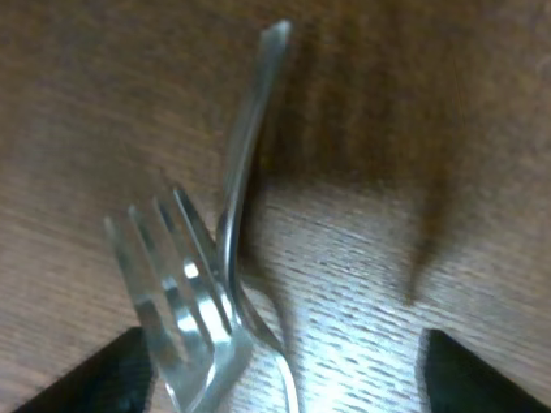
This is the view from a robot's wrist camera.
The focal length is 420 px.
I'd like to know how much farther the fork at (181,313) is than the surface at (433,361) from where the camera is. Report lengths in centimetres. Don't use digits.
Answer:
two centimetres
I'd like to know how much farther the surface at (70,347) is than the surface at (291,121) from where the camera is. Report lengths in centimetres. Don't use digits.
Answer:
two centimetres
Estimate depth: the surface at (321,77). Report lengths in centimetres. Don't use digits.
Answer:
nine centimetres
